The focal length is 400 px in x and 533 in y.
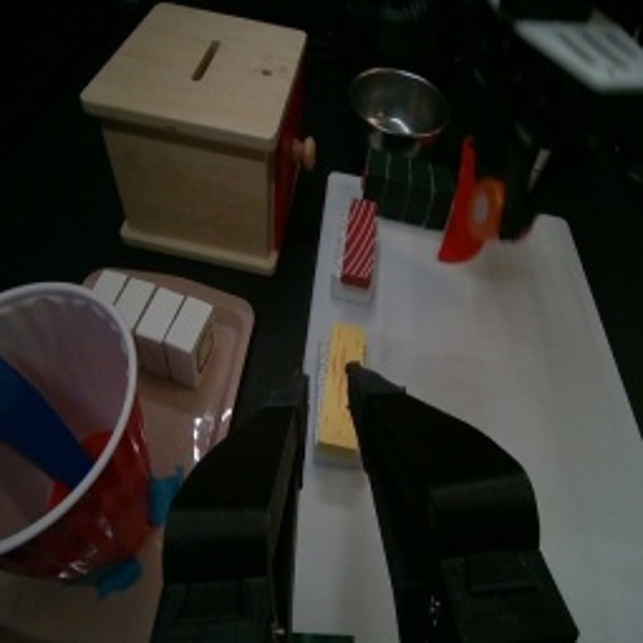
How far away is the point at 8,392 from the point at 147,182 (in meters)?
0.177

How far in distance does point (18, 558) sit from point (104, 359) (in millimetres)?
76

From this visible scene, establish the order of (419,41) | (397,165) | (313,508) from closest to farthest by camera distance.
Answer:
(313,508)
(397,165)
(419,41)

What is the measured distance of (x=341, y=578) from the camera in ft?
0.768

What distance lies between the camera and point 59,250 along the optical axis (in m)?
0.341

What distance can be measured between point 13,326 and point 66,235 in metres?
0.191

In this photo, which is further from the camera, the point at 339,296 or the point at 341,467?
the point at 339,296

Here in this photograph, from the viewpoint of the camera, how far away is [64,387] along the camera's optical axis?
8.52 inches

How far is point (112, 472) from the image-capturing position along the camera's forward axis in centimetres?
15.9

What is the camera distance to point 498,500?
2.83 inches

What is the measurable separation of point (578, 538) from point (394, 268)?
204 mm

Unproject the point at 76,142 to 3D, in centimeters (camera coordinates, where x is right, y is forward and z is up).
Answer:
(-25.9, 41.5, 14.2)

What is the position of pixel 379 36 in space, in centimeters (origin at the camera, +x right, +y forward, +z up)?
(7.8, 53.1, 28.9)

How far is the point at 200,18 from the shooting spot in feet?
1.147

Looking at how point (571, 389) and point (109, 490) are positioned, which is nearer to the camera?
point (109, 490)

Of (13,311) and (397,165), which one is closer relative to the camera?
(13,311)

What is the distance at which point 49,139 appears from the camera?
1.356 ft

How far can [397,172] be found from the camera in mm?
372

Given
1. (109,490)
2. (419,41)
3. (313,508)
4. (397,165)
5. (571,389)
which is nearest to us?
(109,490)

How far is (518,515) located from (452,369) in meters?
0.251

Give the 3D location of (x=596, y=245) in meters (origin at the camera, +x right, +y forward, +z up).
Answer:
(0.282, 0.402, 0.058)

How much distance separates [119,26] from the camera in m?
0.547

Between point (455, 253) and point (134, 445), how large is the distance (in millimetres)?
300
